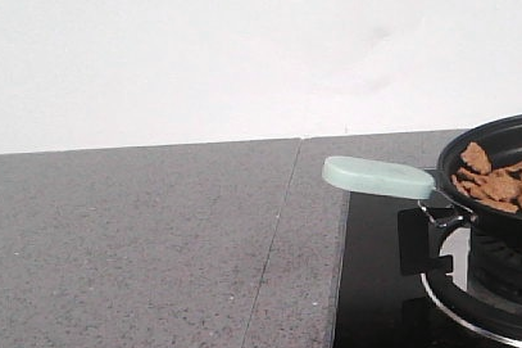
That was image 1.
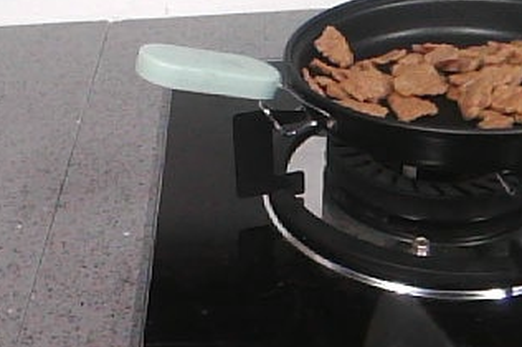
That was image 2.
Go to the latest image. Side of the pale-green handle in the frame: left.
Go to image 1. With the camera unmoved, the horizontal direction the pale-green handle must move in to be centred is left.
